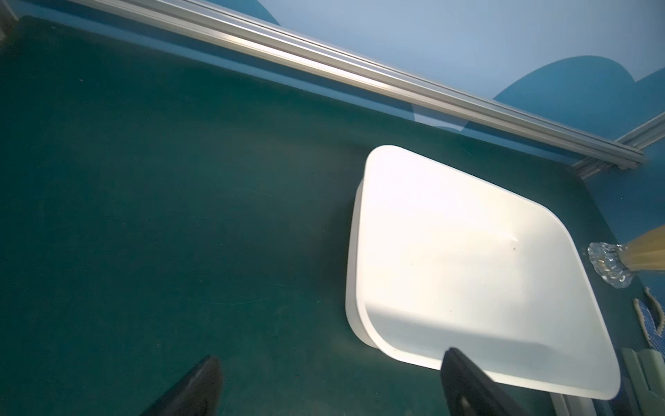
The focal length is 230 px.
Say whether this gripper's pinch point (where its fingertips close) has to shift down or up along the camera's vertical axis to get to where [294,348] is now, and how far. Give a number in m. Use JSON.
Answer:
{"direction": "down", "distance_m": 0.081}

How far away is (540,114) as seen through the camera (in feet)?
1.586

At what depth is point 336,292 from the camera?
0.275 metres

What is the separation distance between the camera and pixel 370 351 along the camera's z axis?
26.0 centimetres

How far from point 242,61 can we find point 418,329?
0.443 m

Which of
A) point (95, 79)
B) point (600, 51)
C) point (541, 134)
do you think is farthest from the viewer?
point (541, 134)

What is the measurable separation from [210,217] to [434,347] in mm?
299

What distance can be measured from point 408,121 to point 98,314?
1.628ft

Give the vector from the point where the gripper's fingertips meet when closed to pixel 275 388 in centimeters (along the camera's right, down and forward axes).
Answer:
(-5.2, 10.6, 12.5)

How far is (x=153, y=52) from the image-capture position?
332 mm

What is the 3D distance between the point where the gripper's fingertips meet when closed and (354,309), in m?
0.125

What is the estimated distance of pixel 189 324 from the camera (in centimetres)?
22.1

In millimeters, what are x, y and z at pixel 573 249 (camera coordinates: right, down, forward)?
(354, 50, 337)

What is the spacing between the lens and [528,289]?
0.366 m

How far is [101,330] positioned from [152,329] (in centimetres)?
3.8

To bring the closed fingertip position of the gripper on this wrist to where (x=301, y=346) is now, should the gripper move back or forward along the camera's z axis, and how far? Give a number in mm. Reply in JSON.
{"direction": "forward", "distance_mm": 147}

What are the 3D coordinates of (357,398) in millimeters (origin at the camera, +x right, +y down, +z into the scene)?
(28, 178, 238)

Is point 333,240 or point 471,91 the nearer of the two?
point 333,240

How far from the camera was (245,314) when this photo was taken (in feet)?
0.782

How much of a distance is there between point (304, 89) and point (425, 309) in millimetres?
366

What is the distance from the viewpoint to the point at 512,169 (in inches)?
19.52

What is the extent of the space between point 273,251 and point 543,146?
660 mm

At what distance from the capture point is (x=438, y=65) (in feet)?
1.294

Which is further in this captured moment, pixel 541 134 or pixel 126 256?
pixel 541 134

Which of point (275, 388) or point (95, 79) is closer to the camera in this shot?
point (275, 388)

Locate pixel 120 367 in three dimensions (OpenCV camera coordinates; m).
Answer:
(-0.177, 0.122, 0.195)

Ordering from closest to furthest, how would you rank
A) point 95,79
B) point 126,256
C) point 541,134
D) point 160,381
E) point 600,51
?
point 160,381, point 126,256, point 95,79, point 600,51, point 541,134
